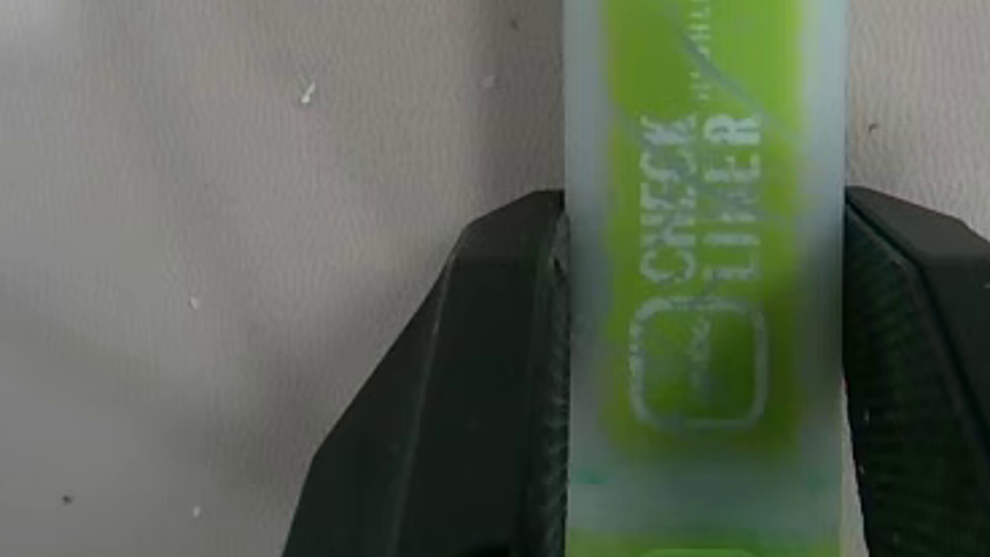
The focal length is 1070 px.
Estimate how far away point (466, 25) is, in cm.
10.0
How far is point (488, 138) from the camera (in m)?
0.10
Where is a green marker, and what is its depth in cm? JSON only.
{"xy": [708, 275], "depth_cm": 9.2}
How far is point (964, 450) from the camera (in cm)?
6.7
